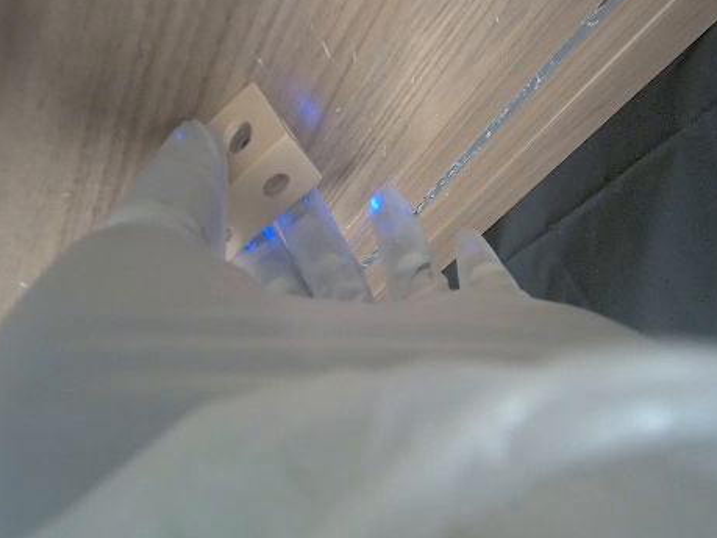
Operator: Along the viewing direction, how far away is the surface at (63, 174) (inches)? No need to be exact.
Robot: Approx. 5 inches
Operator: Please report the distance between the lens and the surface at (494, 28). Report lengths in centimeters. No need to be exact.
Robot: Approx. 19 centimeters
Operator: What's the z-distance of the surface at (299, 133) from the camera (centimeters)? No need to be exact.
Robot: Approx. 16 centimeters
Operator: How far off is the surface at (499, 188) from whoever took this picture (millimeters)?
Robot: Approx. 405 millimeters
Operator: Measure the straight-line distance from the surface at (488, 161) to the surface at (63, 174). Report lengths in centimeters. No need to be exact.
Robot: Approx. 31 centimeters
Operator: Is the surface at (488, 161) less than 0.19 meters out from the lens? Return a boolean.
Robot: False
